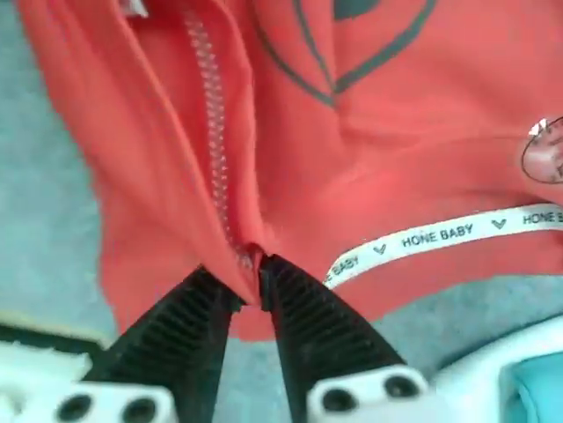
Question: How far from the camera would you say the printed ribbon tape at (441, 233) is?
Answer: 15.5cm or so.

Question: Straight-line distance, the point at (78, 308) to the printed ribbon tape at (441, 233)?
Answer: Approximately 15.8cm.

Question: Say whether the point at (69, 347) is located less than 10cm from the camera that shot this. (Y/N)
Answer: N

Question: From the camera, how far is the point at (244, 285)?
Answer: Close to 12.3cm.

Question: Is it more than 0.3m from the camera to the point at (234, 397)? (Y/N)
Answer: N

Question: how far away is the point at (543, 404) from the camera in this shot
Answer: 15.6cm, roughly.

